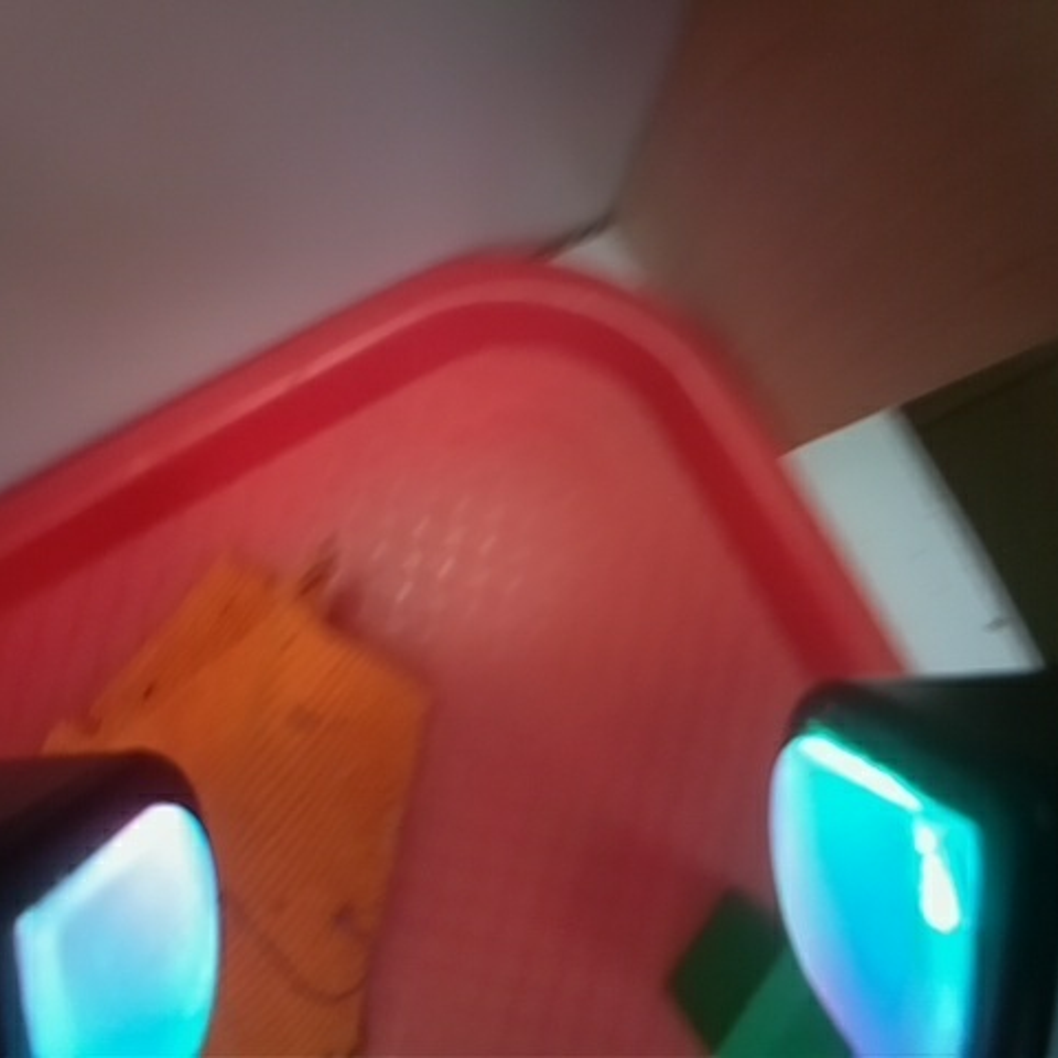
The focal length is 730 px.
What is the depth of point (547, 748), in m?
0.162
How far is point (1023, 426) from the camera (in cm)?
17.3
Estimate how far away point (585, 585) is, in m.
0.165
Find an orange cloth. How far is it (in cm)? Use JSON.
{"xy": [289, 726], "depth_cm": 11.9}
